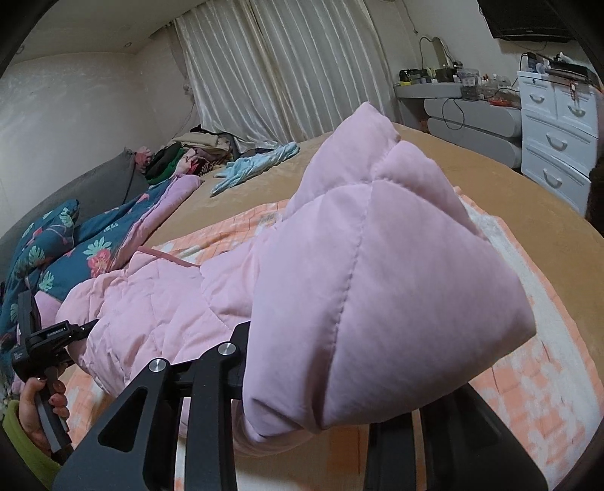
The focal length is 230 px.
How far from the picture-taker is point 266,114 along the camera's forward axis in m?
2.28

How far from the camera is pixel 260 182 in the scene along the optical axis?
94.3cm

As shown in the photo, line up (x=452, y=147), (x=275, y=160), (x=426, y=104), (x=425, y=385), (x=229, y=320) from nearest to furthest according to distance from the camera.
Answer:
(x=425, y=385)
(x=229, y=320)
(x=452, y=147)
(x=275, y=160)
(x=426, y=104)

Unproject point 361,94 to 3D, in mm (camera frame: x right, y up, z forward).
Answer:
(679, 1718, 2106)

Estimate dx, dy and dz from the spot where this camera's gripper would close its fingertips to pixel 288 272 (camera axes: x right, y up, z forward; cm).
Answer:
(-0.4, 3.0, -6.5)

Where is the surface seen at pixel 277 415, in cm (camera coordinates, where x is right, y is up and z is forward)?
(-0.7, -5.1, 5.7)

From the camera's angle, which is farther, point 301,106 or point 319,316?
point 301,106

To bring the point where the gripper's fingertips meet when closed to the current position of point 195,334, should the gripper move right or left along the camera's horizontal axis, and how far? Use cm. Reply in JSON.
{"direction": "left", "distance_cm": 6.6}

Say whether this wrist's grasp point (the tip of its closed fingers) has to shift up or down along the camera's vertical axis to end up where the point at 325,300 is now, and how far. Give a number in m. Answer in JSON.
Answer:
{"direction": "up", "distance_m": 0.024}

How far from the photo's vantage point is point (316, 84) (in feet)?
6.81

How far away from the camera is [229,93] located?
2122mm

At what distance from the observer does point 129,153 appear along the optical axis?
1.69m

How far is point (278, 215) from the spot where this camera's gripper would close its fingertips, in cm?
47.6

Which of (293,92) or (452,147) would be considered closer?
(452,147)

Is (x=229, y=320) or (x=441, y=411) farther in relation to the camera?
(x=229, y=320)

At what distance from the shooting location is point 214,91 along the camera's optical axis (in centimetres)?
209.1

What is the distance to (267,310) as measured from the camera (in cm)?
6.6

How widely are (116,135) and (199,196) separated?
1712 millimetres

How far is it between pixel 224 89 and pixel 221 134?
564mm

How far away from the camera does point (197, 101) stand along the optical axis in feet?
6.97

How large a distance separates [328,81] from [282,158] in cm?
167.5

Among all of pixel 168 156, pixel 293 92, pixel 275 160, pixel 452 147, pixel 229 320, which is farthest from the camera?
pixel 293 92

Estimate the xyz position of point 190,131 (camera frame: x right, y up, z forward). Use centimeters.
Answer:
(-132.6, 142.0, 232.5)

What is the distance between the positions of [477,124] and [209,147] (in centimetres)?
229.2

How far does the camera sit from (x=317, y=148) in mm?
1163

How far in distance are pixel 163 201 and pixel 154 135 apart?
76.07 inches

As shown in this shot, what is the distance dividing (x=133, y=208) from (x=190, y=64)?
2.16m
